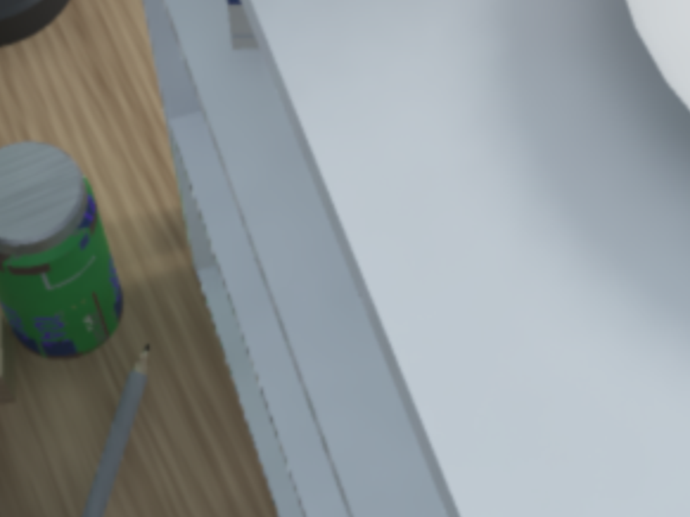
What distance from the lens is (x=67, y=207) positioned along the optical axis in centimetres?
69.4

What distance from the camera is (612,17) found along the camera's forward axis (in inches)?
12.25

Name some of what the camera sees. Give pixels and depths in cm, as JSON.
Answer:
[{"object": "jar", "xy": [43, 250], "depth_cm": 69.5}, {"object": "marker", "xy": [107, 468], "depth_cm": 76.4}]

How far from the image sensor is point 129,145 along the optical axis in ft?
2.876

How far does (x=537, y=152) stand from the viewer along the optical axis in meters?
0.294
